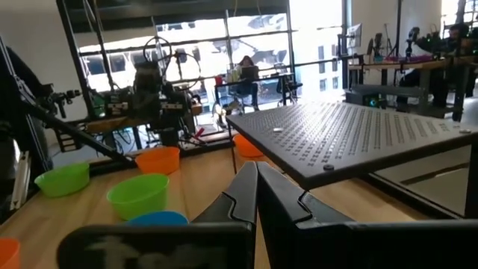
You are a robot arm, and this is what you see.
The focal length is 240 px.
Q: In the image seen by the wrist camera, must the arm shift upward or downward to aim at the plain blue bowl at [163, 217]?
A: Camera frame says down.
Q: In this picture, the plain blue bowl at [163, 217] is left of the gripper or right?
A: Confirmed: left.
Q: How far is the plain blue bowl at [163, 217] beyond where the jaws currently end, along the gripper axis, in centimetres? Round it.
A: 22 cm or so.
